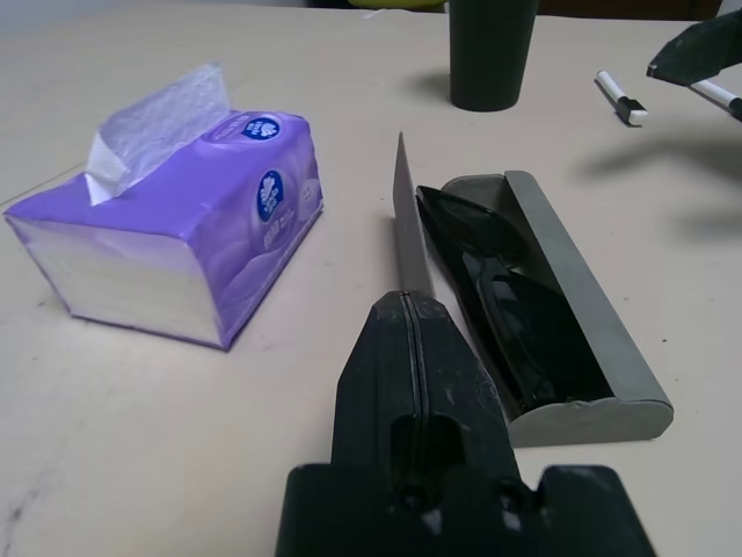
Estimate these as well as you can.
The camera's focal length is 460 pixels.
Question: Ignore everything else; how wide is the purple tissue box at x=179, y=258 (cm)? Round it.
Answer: The purple tissue box at x=179, y=258 has a width of 9 cm.

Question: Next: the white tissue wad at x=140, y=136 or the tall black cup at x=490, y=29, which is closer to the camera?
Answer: For the white tissue wad at x=140, y=136 versus the tall black cup at x=490, y=29, closer to the camera is the white tissue wad.

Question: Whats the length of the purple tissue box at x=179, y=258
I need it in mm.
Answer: At its longest, the purple tissue box at x=179, y=258 measures roughly 145 mm.

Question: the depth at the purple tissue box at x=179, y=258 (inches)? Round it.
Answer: From where the picture was taken, the purple tissue box at x=179, y=258 is about 7 in away.

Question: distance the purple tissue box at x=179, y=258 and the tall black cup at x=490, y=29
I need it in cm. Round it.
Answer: The direct distance between the purple tissue box at x=179, y=258 and the tall black cup at x=490, y=29 works out to 30 cm.

